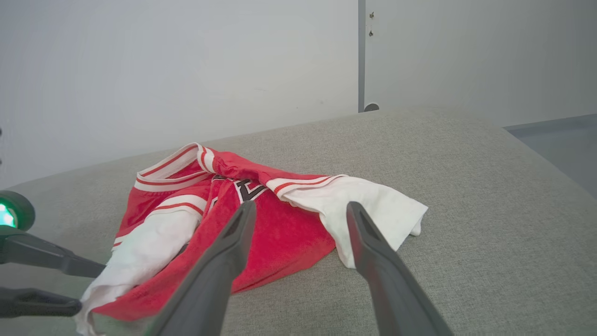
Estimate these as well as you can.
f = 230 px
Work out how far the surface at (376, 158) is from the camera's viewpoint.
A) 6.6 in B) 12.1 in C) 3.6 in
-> B) 12.1 in
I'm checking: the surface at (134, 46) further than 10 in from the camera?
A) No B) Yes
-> B) Yes
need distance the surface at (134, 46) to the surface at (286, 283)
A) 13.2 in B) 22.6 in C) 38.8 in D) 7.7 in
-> B) 22.6 in
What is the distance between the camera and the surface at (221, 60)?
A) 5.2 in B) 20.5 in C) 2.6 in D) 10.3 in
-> B) 20.5 in
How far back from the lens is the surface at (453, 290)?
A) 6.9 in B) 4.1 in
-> A) 6.9 in
